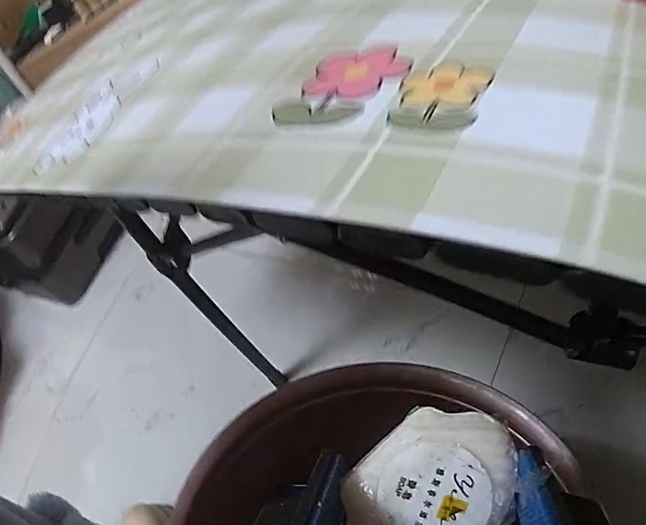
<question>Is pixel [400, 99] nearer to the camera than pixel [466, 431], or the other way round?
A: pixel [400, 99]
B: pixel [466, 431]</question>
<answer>B: pixel [466, 431]</answer>
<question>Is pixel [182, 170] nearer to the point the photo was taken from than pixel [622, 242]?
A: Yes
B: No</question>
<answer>B: No</answer>
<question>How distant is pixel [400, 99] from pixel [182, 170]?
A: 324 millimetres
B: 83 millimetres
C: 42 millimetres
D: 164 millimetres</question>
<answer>B: 83 millimetres</answer>
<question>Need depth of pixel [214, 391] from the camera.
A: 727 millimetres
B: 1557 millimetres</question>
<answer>A: 727 millimetres</answer>
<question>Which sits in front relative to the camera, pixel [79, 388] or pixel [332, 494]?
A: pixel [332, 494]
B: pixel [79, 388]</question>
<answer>A: pixel [332, 494]</answer>
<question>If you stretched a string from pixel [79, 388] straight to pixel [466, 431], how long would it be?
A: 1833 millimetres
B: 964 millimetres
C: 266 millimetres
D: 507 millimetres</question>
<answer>B: 964 millimetres</answer>
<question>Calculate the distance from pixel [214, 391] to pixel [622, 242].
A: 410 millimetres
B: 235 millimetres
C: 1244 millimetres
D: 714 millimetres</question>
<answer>D: 714 millimetres</answer>
